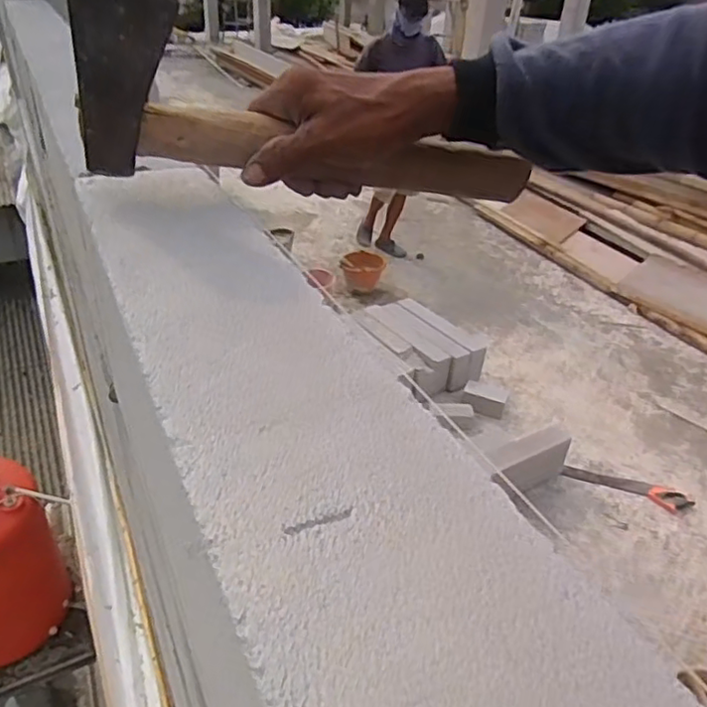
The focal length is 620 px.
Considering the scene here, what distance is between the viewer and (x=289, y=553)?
18.1 cm

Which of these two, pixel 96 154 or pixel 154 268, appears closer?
pixel 154 268

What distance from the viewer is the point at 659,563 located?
2.403 metres

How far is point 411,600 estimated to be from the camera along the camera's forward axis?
17.0 cm

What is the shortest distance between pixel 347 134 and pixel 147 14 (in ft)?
0.435

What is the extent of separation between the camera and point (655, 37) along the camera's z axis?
381 mm

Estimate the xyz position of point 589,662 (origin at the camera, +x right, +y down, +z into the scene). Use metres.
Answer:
(0.060, 0.079, 0.158)

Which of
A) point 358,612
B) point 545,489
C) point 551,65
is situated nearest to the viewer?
point 358,612

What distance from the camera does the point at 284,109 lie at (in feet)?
1.360

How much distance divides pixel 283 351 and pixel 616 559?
2475 millimetres

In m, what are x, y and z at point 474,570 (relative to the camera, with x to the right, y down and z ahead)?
(0.035, 0.063, 0.180)

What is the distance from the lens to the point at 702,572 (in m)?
2.397

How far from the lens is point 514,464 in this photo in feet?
8.616

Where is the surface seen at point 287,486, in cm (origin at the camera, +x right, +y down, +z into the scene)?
(-2.3, 4.4, 20.4)

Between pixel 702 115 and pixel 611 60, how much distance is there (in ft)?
0.210

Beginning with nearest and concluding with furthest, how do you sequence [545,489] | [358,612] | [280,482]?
[358,612]
[280,482]
[545,489]

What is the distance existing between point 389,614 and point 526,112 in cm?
34.2

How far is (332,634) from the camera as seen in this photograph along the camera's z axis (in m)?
0.159

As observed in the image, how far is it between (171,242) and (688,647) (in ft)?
7.640

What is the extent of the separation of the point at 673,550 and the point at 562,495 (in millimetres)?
447

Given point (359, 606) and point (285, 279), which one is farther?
point (285, 279)

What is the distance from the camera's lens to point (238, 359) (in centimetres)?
26.3

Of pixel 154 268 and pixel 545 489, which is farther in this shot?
pixel 545 489
